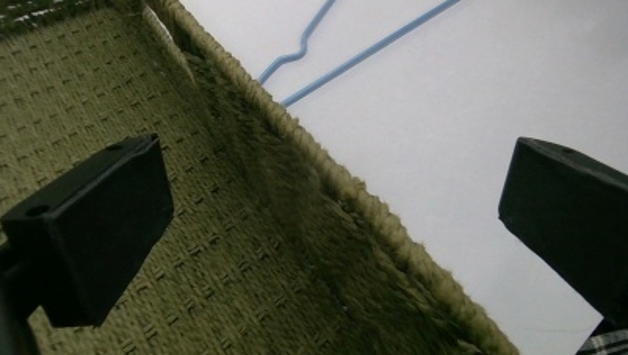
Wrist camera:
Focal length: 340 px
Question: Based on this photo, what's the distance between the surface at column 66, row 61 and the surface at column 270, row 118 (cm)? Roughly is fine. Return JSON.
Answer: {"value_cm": 26}

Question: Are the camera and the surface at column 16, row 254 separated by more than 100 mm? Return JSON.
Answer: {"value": false}

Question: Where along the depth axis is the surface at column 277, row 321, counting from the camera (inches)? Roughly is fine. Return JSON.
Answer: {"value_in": 7}

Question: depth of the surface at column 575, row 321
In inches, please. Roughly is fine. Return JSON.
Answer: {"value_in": 7}

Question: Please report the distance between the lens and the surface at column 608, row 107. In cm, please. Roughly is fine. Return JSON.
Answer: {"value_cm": 28}

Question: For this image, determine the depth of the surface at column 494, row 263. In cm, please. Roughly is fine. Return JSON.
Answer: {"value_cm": 20}

